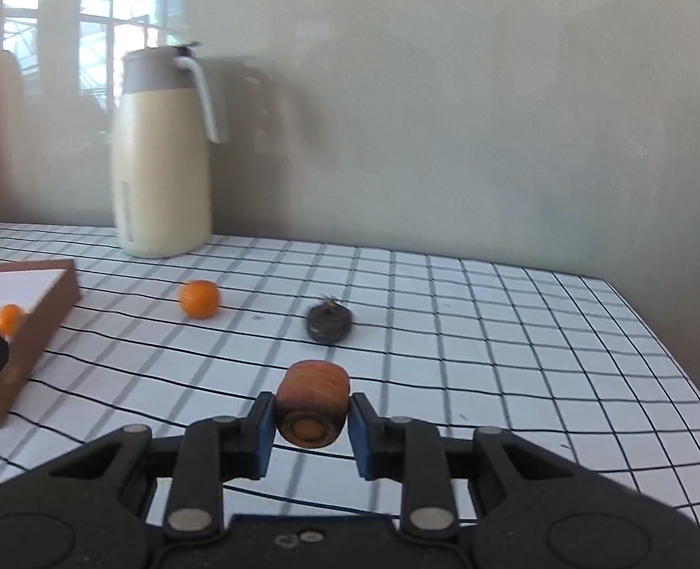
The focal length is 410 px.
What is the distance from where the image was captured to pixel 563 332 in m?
0.398

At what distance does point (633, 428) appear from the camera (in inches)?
10.37

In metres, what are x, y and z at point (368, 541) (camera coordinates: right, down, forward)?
(0.003, 0.037, 0.052)

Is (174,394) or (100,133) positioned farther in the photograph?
(100,133)

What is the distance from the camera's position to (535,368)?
338mm

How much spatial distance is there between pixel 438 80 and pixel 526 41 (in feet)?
0.473

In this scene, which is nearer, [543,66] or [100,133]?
[543,66]

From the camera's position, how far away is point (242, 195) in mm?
589

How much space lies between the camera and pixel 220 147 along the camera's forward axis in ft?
1.842

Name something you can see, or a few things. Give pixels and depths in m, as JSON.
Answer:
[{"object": "brown-walled box", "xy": [47, 295], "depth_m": 0.304}, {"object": "small tangerine", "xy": [200, 299], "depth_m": 0.359}, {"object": "cream jug", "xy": [163, 152], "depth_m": 0.440}]

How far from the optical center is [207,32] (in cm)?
49.1

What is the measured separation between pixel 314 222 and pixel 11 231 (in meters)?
0.569

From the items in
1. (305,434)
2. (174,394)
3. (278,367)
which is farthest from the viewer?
(278,367)

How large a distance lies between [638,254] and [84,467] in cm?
71.7

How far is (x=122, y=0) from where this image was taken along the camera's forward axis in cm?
46.9

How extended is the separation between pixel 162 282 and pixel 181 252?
77mm

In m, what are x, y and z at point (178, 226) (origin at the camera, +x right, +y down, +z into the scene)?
(-0.216, -0.076, 0.484)

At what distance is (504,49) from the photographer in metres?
0.463
